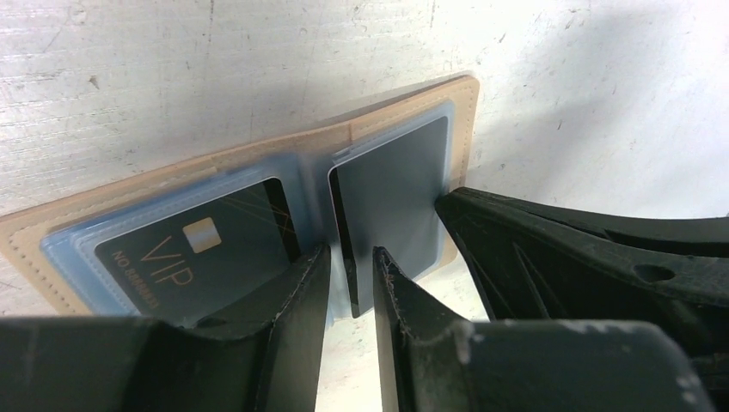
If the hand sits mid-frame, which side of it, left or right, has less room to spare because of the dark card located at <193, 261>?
Left
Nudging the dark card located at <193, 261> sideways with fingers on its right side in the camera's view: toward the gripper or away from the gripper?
Away from the gripper
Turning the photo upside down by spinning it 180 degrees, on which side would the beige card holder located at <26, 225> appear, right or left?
Right
